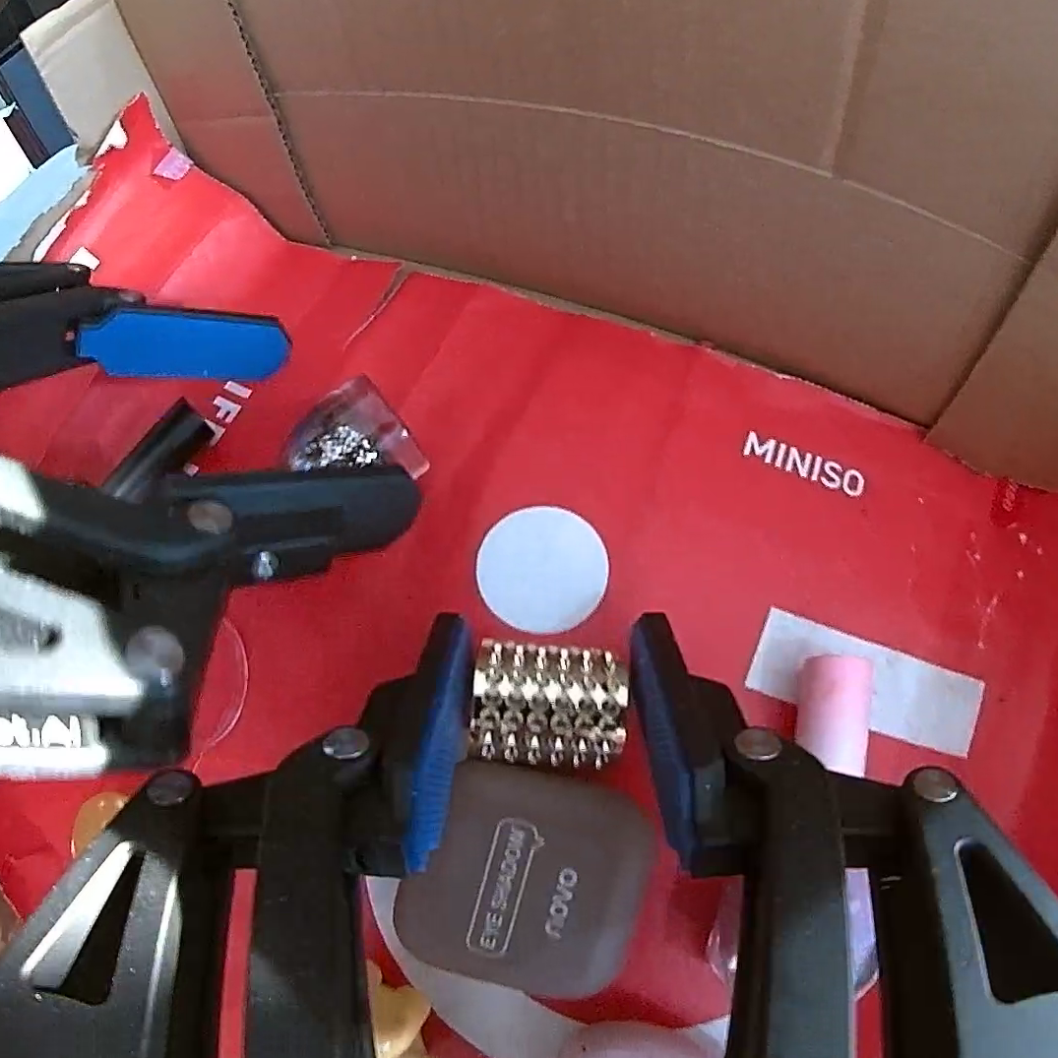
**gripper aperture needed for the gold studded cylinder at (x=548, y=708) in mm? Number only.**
28

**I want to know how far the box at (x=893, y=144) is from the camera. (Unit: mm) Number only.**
87

